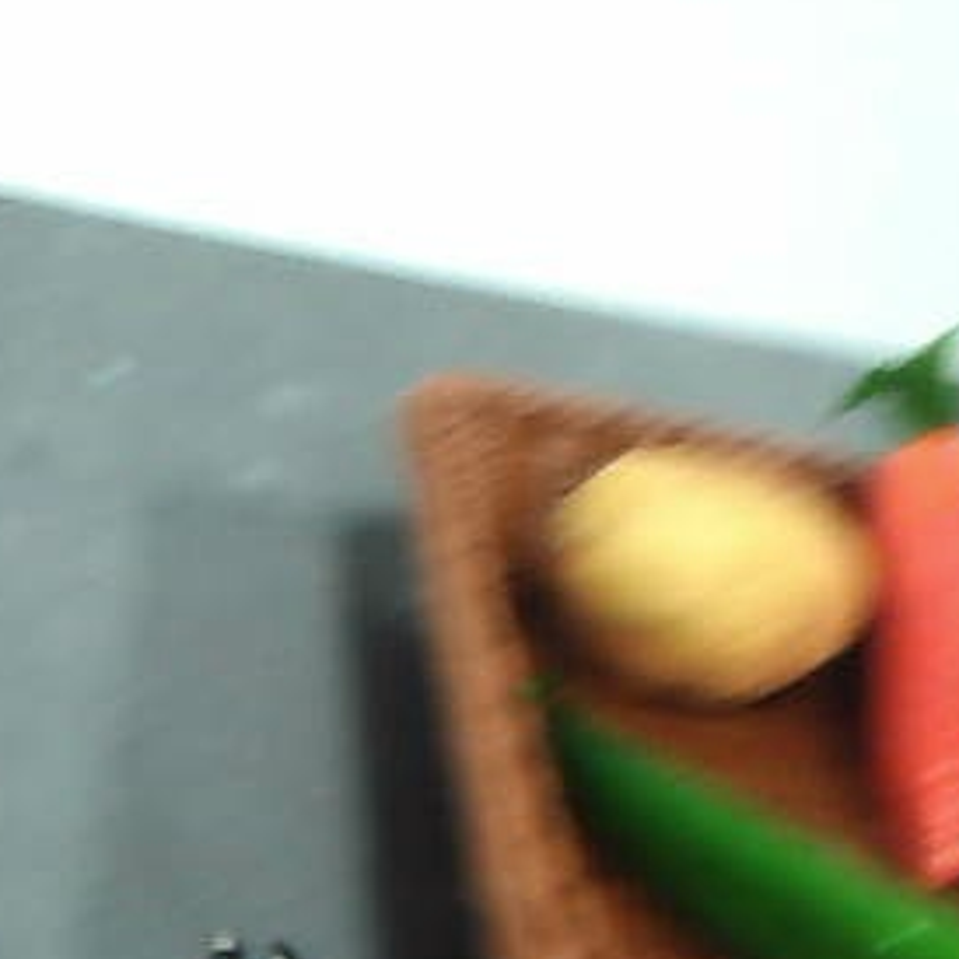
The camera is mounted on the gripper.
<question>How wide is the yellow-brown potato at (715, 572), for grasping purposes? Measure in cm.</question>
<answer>around 8.9 centimeters</answer>
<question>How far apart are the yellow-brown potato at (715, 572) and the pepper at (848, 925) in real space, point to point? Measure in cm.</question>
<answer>around 11.0 centimeters</answer>
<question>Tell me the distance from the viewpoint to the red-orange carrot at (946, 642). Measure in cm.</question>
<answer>around 41.2 centimeters</answer>
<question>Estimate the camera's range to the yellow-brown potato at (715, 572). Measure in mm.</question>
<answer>around 396 millimeters</answer>
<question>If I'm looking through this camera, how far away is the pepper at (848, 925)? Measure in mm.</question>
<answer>around 317 millimeters</answer>
